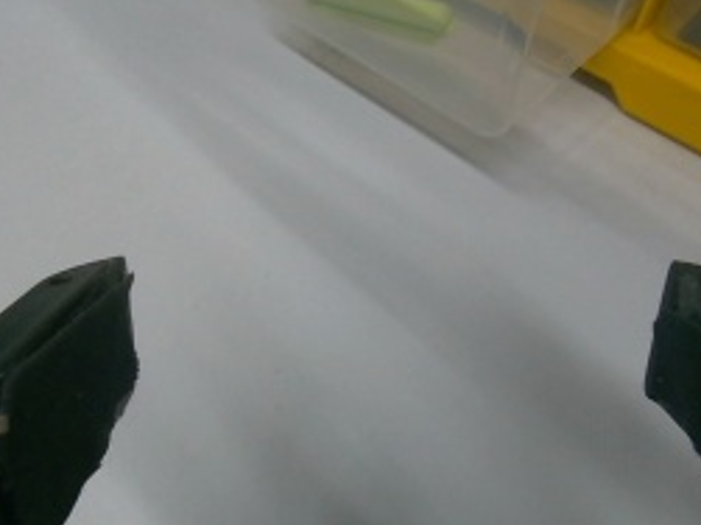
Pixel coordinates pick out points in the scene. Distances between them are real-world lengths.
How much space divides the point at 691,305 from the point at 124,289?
74 mm

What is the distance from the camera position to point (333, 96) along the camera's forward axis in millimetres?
241

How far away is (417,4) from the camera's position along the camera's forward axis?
0.575 ft

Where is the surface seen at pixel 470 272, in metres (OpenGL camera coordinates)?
(0.038, -0.003, -0.194)

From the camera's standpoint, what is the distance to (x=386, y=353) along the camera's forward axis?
17.8 cm

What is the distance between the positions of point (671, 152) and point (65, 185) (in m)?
0.22

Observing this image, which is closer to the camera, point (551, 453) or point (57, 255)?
point (551, 453)

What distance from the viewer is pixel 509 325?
18.4 cm

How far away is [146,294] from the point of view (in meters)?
0.19

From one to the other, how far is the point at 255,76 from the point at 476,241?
0.12 meters

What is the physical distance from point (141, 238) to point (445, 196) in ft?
0.34

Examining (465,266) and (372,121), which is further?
(372,121)

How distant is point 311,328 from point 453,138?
0.10 metres

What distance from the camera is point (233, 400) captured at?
0.556ft

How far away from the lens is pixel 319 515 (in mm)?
153

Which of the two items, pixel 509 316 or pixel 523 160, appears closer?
pixel 509 316

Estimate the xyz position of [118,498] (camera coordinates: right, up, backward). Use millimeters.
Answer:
(-60, -61, -155)

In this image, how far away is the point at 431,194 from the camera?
213mm

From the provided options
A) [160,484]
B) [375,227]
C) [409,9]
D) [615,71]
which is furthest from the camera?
[615,71]

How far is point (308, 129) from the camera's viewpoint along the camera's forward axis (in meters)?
0.23

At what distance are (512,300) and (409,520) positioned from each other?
7.3cm

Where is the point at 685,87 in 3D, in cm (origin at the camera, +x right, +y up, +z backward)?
(11.5, 6.0, -21.1)

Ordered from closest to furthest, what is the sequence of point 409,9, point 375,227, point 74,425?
point 74,425 < point 409,9 < point 375,227
